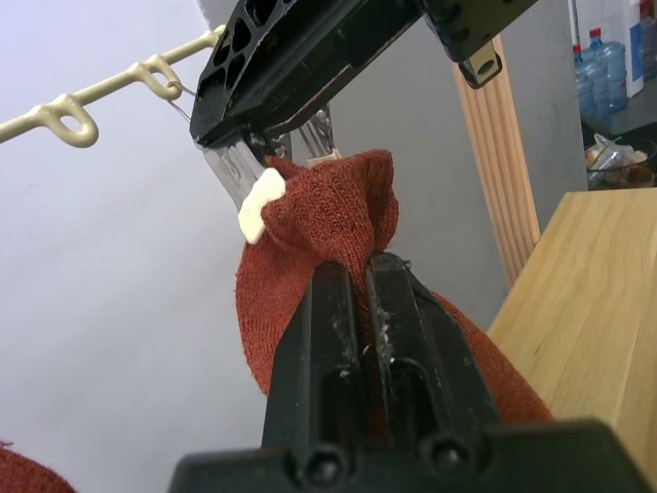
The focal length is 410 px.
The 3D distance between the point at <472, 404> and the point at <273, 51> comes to 9.4 centimeters.
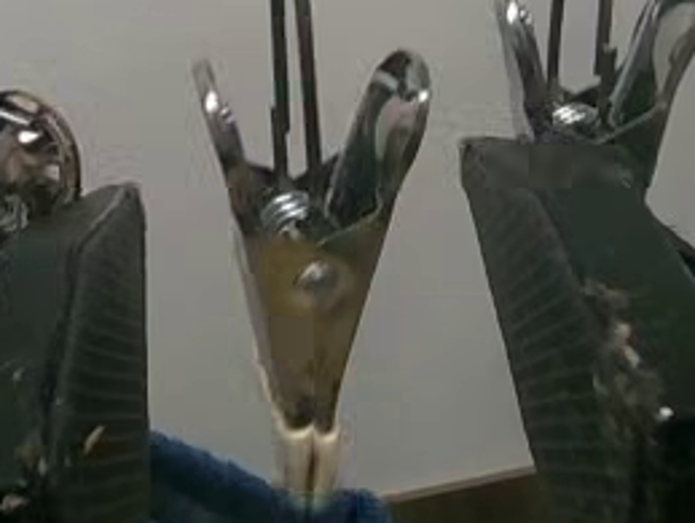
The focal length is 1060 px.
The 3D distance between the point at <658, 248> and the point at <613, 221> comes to 0.4 centimeters.
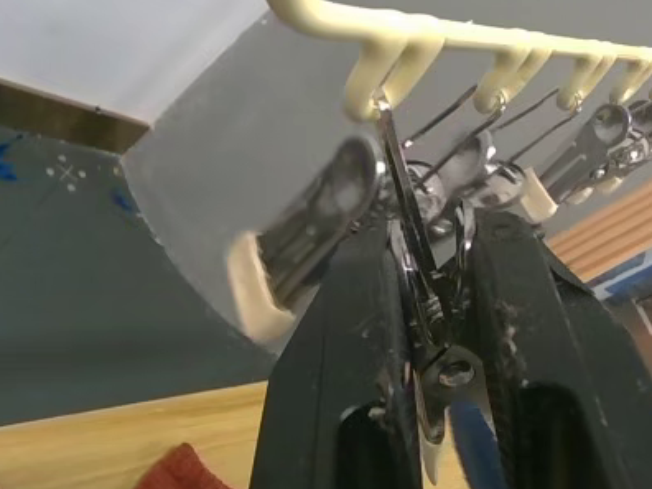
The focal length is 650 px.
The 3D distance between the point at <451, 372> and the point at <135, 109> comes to 125.1 centimeters.
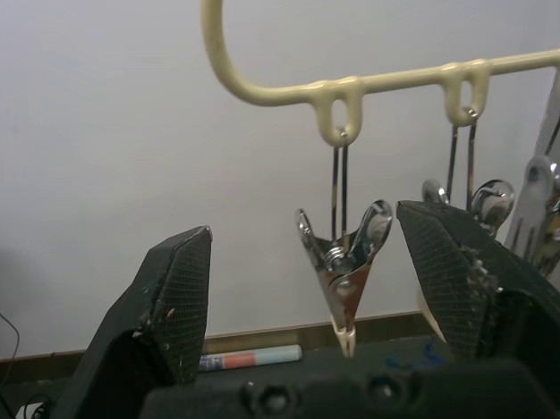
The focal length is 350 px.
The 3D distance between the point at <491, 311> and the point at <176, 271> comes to 6.2 centimeters.
